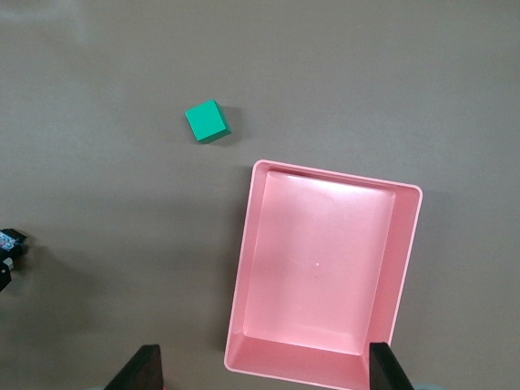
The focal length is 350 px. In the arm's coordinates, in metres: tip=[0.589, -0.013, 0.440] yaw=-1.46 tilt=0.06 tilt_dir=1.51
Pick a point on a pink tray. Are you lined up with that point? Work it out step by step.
Pink tray: at (328, 236)
Going straight down, the gripper lands at: (295, 227)
Error right in the image ≈ 0.057 m
Error up in the image ≈ -0.015 m
Image right, in the arm's axes = (cos(yaw), sin(yaw)) = (cos(-1.46), sin(-1.46)) = (0.111, -0.994)
Image up, in the arm's axes = (-sin(yaw), cos(yaw)) = (0.994, 0.111)
Move = error right · image right + error up · image up = 0.057 · (0.111, -0.994) + (-0.015) · (0.994, 0.111) = (-0.009, -0.058) m
Target = tip + move = (0.589, -0.013) + (-0.009, -0.058) = (0.580, -0.071) m
Distance to move = √((-0.009)² + (-0.058)²) = 0.059 m
Lined up (within 0.02 m)? 0.059 ≥ 0.02, so no
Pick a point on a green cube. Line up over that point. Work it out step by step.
Green cube: at (207, 118)
Going straight down, the gripper lands at: (295, 227)
Error right in the image ≈ -0.131 m
Error up in the image ≈ 0.176 m
Image right, in the arm's axes = (cos(yaw), sin(yaw)) = (cos(-1.46), sin(-1.46)) = (0.111, -0.994)
Image up, in the arm's axes = (-sin(yaw), cos(yaw)) = (0.994, 0.111)
Move = error right · image right + error up · image up = -0.131 · (0.111, -0.994) + 0.176 · (0.994, 0.111) = (0.160, 0.150) m
Target = tip + move = (0.589, -0.013) + (0.160, 0.150) = (0.749, 0.137) m
Distance to move = √(0.160² + 0.150²) = 0.219 m
Lined up before moving (within 0.02 m)? 0.219 ≥ 0.02, so no
